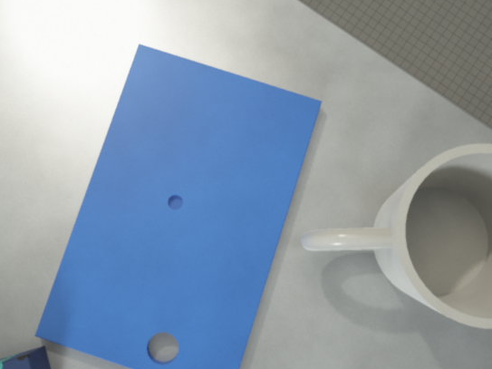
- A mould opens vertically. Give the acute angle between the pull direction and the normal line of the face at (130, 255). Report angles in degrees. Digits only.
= 0
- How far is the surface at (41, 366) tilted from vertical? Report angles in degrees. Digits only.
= 0
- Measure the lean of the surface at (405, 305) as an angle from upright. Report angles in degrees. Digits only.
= 90
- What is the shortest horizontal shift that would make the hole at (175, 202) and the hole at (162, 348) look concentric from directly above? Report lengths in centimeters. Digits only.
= 8
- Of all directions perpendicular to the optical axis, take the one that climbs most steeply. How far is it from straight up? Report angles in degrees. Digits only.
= 82
